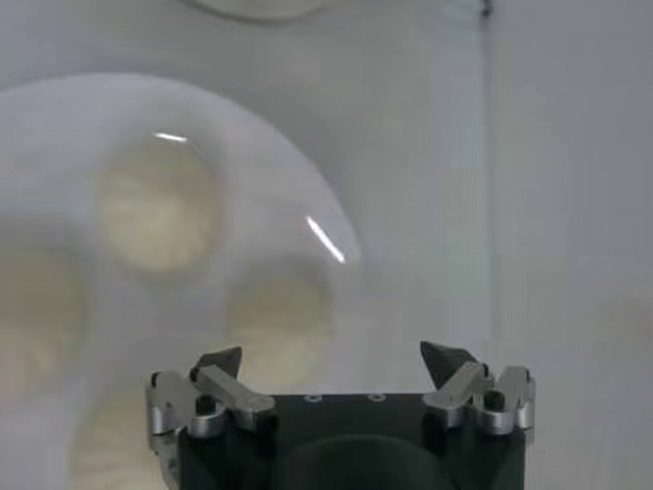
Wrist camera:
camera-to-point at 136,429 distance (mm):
267
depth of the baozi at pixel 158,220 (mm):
290
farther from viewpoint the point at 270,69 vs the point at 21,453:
point at 270,69
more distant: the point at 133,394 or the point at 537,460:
point at 537,460
